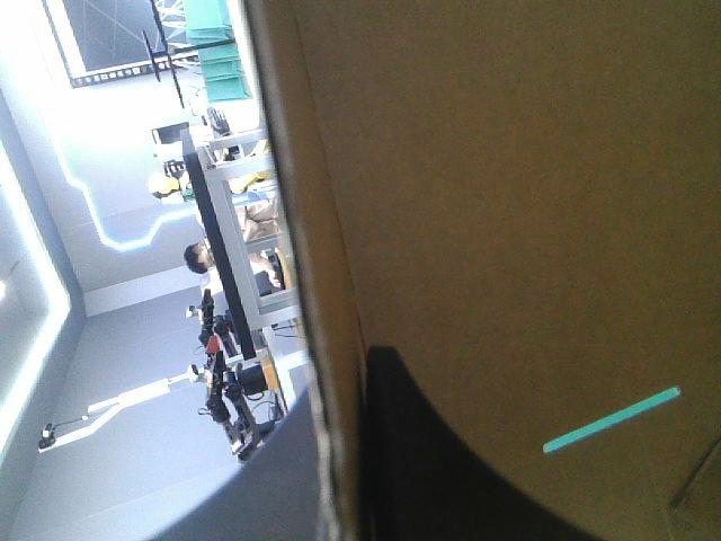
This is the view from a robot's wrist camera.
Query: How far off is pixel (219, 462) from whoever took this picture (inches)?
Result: Its depth is about 127.8 inches.
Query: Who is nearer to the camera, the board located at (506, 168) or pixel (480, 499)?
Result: Pixel (480, 499).
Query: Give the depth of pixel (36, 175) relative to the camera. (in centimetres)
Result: It's 468.8 centimetres away.
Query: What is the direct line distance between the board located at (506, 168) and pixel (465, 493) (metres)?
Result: Approximately 0.107 metres.
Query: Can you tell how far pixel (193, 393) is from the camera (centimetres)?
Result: Approximately 373.8 centimetres.
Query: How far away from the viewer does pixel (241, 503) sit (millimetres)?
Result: Estimated at 66 millimetres.
